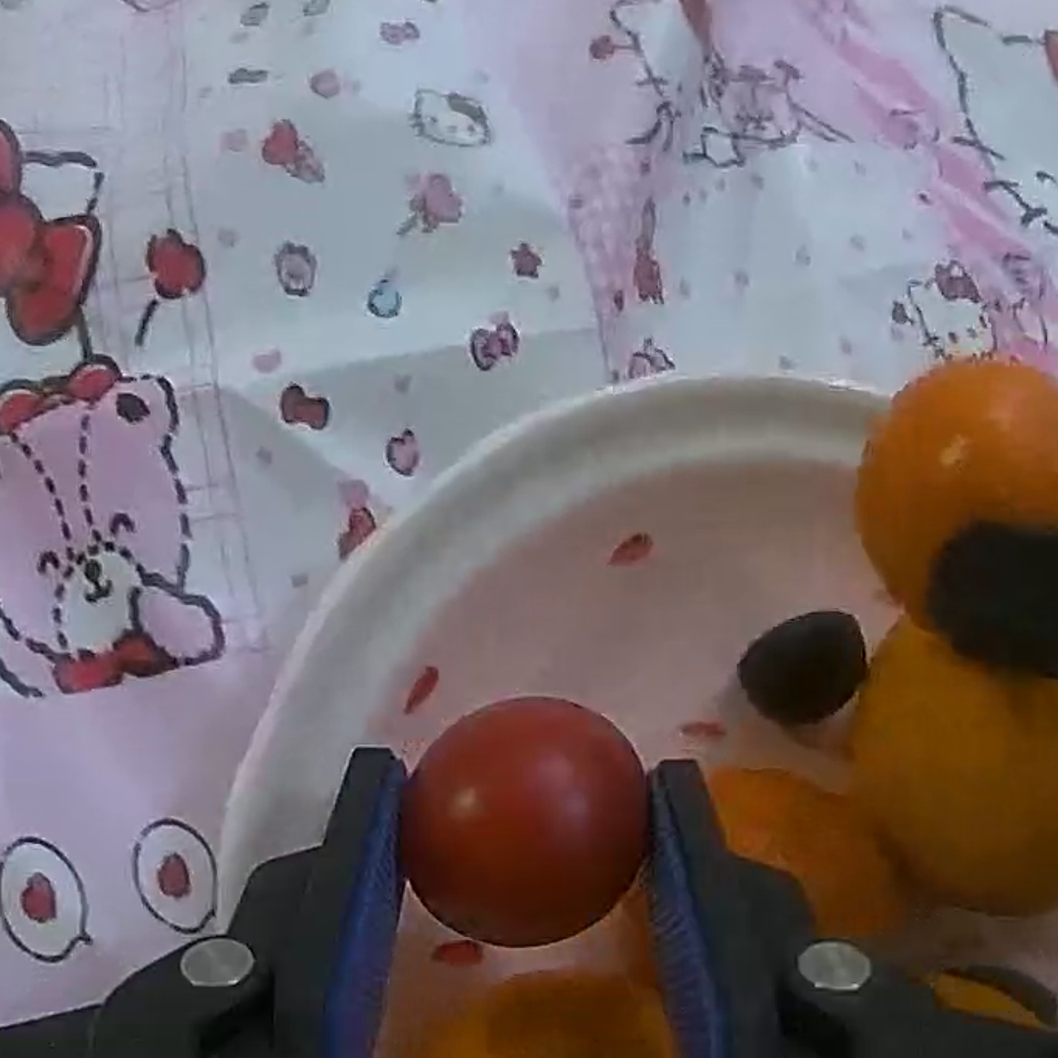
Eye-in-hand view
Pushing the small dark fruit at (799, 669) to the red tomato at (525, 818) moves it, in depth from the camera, closer
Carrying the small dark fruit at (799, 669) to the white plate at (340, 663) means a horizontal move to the left in the frame.
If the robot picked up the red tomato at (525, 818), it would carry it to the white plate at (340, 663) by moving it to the left in the frame.
